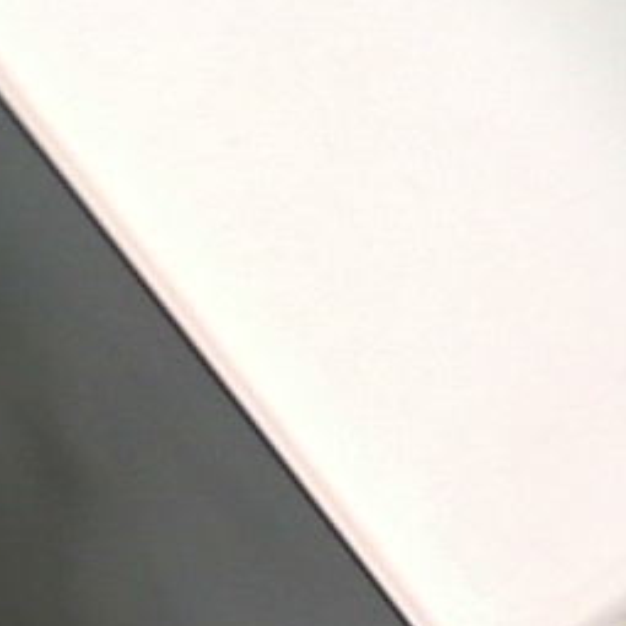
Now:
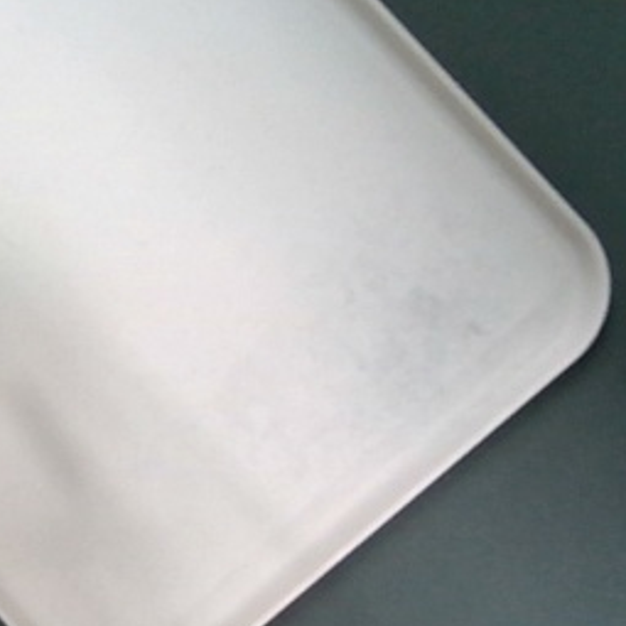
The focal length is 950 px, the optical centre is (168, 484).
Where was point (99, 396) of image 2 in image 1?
[505, 360]
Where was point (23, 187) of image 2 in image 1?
[444, 136]
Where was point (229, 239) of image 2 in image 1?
out of view
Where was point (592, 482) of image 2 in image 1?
out of view
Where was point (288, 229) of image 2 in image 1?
out of view
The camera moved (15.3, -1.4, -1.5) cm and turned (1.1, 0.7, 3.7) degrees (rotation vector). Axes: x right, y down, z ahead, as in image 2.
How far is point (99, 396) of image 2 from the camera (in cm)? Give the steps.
In image 1: (505, 360)
Lens distortion: small
Without the rotation = (505, 360) rotated by (-1.1, -0.7, -3.7) degrees = (483, 358)
Shift in x = 483 - 99 = 384 px
Pixels from centre = 483 - 168 = 315 px
Depth = (focal length * move right - pixels from centre * move ahead) / shift = (950 * 15.3 - 315 * (-1.5)) / 384 = (14535 - (-472.5)) / 384 = 15007.5 / 384 = 39.1 cm
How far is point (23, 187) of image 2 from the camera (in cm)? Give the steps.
In image 1: (444, 136)
Lens distortion: small
Without the rotation = (444, 136) rotated by (-1.1, -0.7, -3.7) degrees = (407, 141)
Shift in x = 407 - 23 = 384 px
Pixels from centre = 407 - 168 = 239 px
Depth = (focal length * move right - pixels from centre * move ahead) / shift = (950 * 15.3 - 239 * (-1.5)) / 384 = (14535 - (-358.5)) / 384 = 14893.5 / 384 = 38.8 cm
